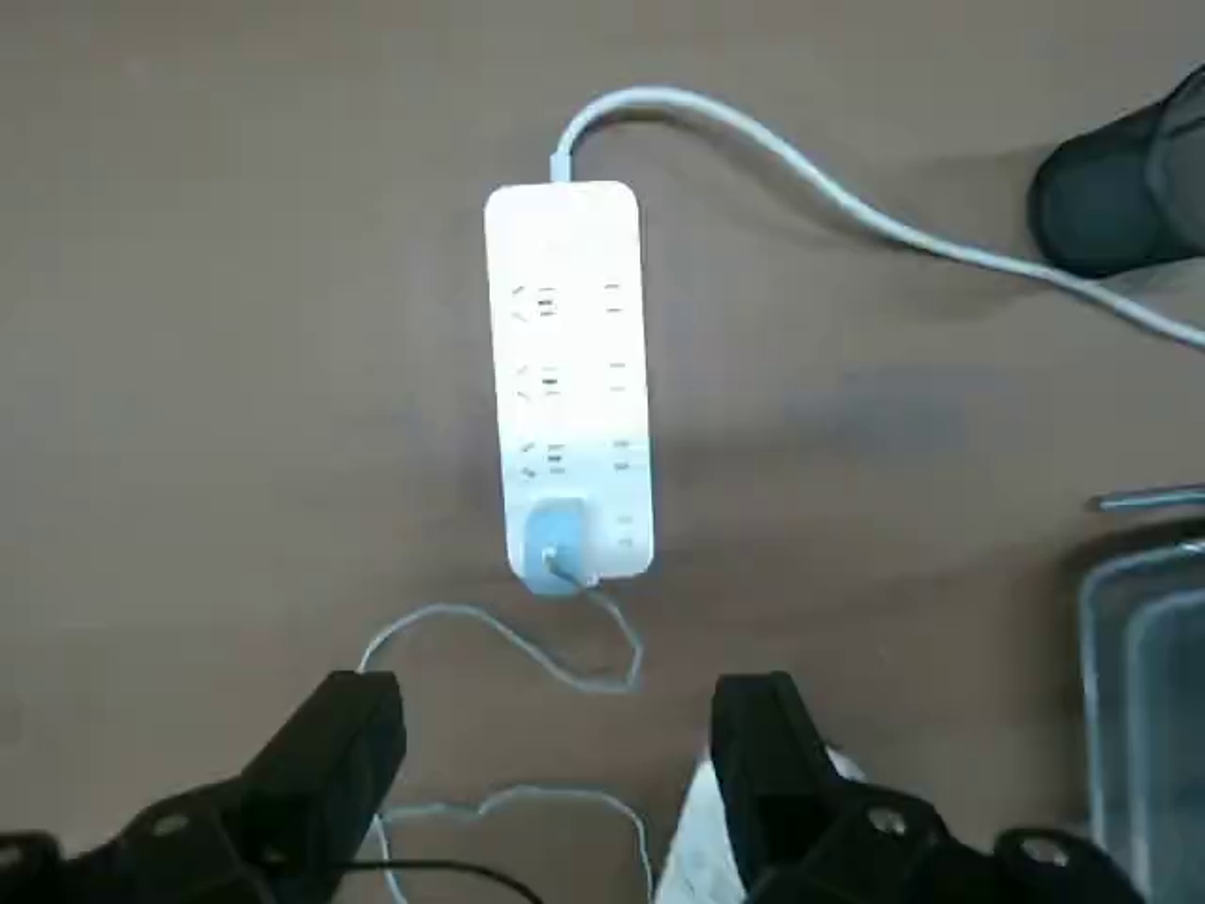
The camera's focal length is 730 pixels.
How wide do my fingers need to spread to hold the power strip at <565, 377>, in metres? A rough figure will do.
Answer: The power strip at <565, 377>: about 0.08 m.
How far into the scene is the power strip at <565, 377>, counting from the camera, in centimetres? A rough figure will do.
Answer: The power strip at <565, 377> sits about 38 cm away.
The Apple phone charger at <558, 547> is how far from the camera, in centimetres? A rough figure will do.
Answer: Close to 38 cm.
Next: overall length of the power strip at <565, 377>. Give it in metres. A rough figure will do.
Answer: 0.21 m or so.
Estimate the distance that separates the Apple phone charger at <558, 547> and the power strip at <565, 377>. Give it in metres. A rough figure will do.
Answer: Roughly 0.09 m in a straight line.
